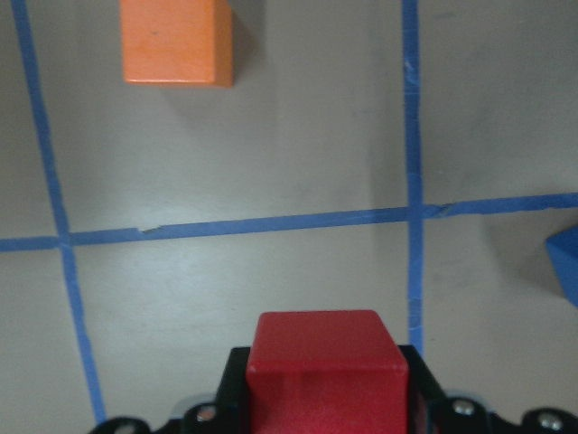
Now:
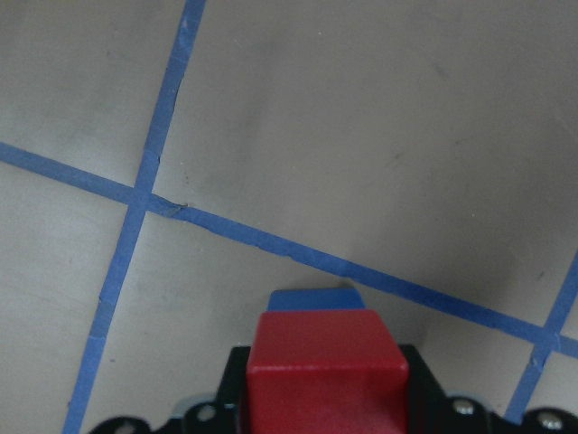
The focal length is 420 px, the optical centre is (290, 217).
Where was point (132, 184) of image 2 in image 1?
[406, 204]
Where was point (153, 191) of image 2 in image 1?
[424, 202]
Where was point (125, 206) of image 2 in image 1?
[407, 223]
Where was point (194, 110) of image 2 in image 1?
[437, 128]
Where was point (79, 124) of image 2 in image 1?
[350, 176]
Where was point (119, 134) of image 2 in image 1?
[383, 171]
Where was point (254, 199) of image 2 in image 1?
[507, 176]
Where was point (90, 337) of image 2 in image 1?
[411, 329]
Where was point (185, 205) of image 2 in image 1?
[454, 202]
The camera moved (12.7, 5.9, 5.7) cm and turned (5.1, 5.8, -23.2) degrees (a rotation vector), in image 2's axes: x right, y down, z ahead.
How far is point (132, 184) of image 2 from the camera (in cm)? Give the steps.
Match in image 1: (406, 204)
Lens distortion: small
Corrected for the turn = (406, 204) rotated by (-5.1, -5.8, 23.2) degrees = (351, 278)
Parallax in x = 351 - 132 = 219 px
Pixels from centre = 351 - 290 = 61 px
Depth = (focal length * move right - pixels from centre * move ahead) / parallax = (420 * 12.7 - 61 * 5.7) / 219 = (5334 - 347.7) / 219 = 4986.3 / 219 = 22.8 cm
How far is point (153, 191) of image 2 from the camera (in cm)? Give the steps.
Match in image 1: (424, 202)
Lens distortion: small
Corrected for the turn = (424, 202) rotated by (-5.1, -5.8, 23.2) degrees = (368, 283)
Parallax in x = 368 - 153 = 215 px
Pixels from centre = 368 - 290 = 78 px
Depth = (focal length * move right - pixels from centre * move ahead) / parallax = (420 * 12.7 - 78 * 5.7) / 215 = (5334 - 444.6) / 215 = 4889.4 / 215 = 22.7 cm
